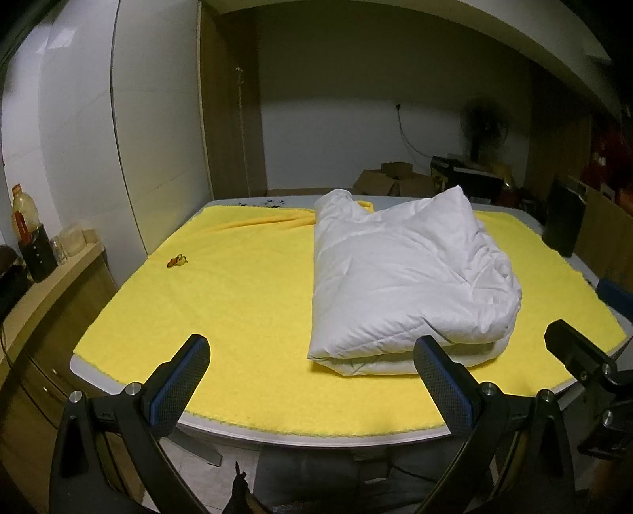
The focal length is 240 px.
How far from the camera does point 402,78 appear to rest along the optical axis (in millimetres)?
1520

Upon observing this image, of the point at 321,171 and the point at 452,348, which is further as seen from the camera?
the point at 321,171

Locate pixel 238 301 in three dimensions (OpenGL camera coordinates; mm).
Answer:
(-131, -59, -403)

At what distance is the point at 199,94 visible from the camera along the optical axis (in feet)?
2.525

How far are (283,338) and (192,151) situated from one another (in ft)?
2.853

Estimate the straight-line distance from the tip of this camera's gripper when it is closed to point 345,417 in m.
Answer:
0.170

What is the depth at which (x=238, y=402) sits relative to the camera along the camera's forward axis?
24.7 cm

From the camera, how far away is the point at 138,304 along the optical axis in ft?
1.271

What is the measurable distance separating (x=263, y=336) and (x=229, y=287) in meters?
0.141

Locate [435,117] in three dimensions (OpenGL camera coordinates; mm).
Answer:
(1073, 1326, -1668)

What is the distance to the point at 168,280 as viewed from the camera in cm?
45.4

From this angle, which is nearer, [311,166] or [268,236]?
[268,236]

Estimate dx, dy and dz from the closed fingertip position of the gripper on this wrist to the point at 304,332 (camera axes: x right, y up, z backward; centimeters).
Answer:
(-1.4, -6.0, -21.2)

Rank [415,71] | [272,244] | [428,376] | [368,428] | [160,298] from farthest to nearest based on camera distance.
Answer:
1. [415,71]
2. [272,244]
3. [160,298]
4. [368,428]
5. [428,376]

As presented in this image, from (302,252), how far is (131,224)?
0.506 metres

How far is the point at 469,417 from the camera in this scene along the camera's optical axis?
2.48 inches

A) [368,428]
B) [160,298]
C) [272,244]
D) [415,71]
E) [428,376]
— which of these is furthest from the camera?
[415,71]

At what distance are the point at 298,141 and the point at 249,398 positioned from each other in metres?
2.136

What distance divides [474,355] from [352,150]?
2064 mm

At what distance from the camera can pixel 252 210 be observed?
2.433 ft

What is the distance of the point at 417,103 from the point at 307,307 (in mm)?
2130

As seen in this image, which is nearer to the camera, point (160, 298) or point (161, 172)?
point (160, 298)

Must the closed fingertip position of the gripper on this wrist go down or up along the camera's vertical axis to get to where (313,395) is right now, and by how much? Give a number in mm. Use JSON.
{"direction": "down", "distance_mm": 116}

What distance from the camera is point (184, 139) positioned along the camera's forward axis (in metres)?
0.738

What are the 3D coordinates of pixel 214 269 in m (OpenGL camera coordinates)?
(-0.212, -0.007, -0.484)

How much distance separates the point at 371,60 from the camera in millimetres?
1461

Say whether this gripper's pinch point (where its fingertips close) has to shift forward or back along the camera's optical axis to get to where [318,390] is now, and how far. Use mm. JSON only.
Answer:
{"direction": "forward", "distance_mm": 132}
